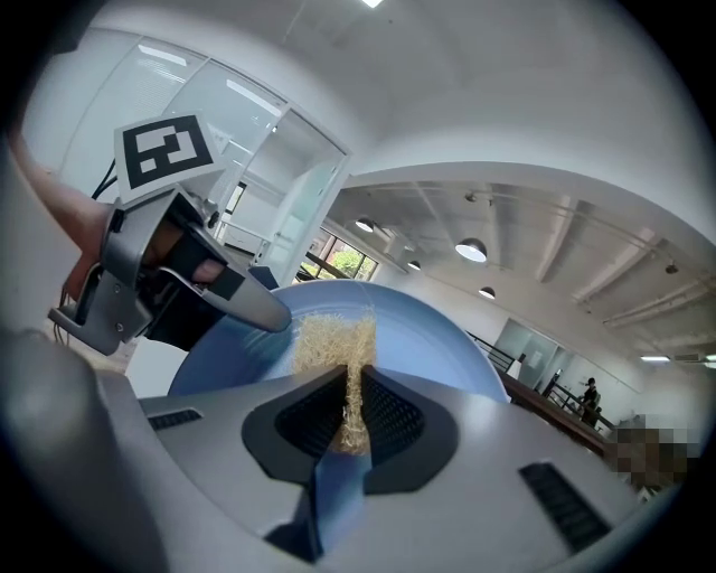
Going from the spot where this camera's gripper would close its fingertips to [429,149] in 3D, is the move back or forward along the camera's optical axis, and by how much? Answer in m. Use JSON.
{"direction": "forward", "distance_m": 1.169}

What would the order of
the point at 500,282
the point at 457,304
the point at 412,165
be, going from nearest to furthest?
the point at 412,165 → the point at 500,282 → the point at 457,304

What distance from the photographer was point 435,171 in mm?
1262

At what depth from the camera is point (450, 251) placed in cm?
609.1

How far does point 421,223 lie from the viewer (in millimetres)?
5310

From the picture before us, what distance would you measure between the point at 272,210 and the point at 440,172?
4.469 m

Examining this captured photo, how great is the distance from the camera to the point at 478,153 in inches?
35.94

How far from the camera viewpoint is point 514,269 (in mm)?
4430

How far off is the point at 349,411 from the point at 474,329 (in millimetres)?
6849

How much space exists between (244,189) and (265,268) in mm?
4221

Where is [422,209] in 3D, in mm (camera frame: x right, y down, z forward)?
(1878, -2165, 4527)

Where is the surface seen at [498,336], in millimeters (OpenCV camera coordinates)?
(4835, 1811, 4691)

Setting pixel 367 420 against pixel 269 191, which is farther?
pixel 269 191

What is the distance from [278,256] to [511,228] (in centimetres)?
496.5

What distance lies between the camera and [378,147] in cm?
191.8

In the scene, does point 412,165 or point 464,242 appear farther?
point 464,242

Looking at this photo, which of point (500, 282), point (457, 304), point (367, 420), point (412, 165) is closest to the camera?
point (367, 420)

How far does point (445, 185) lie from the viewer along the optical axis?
3.004 meters

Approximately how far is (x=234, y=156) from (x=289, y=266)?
141.2cm

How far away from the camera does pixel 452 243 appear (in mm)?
5419

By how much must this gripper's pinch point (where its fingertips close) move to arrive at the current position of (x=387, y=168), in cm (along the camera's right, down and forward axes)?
(32.4, -129.0, 148.2)

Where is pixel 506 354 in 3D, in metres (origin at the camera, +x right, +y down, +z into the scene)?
(4.971, 2.366, 4.337)

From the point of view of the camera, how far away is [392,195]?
461.2 centimetres

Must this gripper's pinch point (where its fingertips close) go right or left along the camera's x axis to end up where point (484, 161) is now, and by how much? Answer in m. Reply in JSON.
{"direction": "right", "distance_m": 0.902}

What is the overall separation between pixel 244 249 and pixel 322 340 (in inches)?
204.30

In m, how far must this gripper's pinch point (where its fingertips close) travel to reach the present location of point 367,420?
0.039
